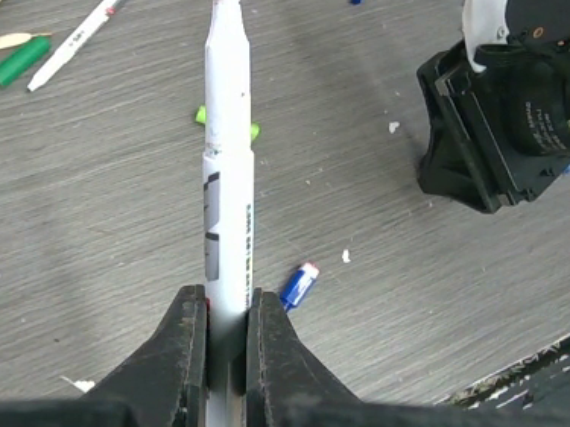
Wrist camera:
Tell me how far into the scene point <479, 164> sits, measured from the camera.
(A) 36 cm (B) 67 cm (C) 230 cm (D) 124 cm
A
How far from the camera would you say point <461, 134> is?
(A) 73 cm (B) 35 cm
B
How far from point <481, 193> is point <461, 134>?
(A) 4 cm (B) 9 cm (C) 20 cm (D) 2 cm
A
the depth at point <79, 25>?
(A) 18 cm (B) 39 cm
B
